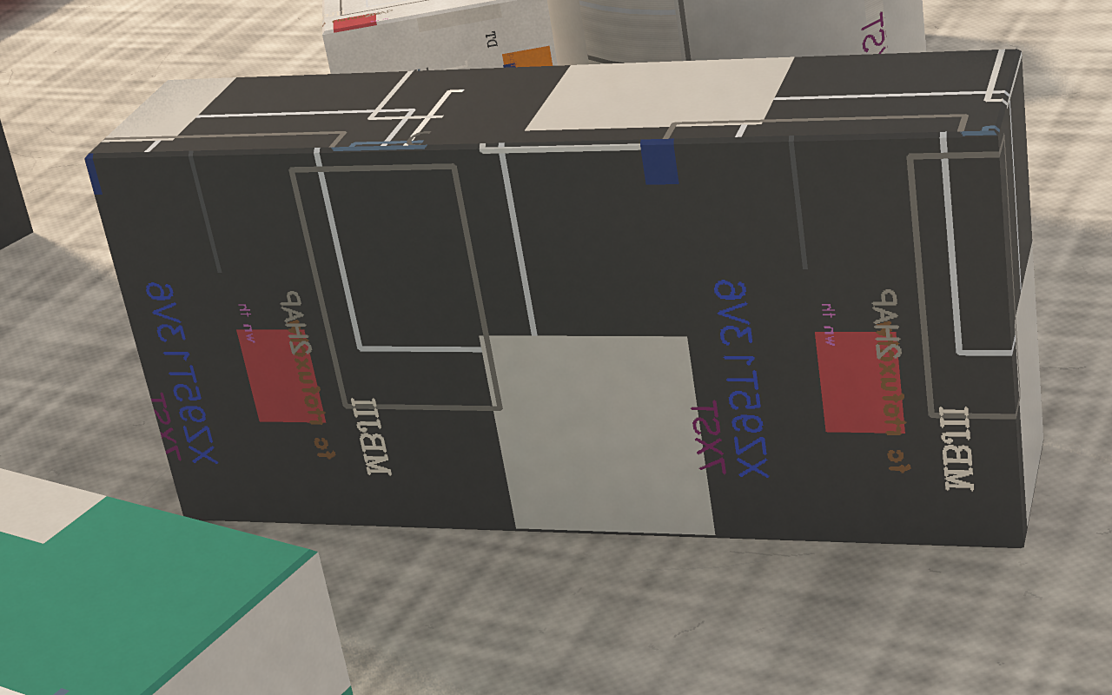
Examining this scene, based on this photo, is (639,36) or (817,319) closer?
(817,319)

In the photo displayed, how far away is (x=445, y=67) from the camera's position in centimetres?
62.7

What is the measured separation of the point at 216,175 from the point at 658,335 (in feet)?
0.306

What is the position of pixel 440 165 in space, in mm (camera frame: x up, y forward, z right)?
(35, 420, -22)

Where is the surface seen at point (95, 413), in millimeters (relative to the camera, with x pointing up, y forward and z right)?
(-16, 534, -112)

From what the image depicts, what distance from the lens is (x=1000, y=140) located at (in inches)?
15.26

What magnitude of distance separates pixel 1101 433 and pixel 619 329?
0.354 ft

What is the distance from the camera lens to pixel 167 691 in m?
0.305

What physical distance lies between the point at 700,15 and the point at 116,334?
0.184 metres

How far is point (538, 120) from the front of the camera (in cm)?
42.1

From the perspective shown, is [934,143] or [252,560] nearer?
[252,560]

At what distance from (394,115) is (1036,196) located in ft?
0.651

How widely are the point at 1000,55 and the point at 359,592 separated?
6.53 inches

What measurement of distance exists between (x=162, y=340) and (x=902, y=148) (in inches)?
6.41

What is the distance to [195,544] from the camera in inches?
13.13

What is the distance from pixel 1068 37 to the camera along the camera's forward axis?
0.648 metres

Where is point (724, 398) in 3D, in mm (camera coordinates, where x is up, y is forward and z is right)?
(-10, 428, 33)

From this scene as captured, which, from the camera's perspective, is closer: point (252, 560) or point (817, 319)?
point (252, 560)

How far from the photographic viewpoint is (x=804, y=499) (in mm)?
434

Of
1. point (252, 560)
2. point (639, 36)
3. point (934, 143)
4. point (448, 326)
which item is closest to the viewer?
point (252, 560)

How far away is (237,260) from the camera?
444 millimetres

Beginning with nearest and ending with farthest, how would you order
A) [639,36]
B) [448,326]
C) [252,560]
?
1. [252,560]
2. [448,326]
3. [639,36]

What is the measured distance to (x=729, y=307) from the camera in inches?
16.43
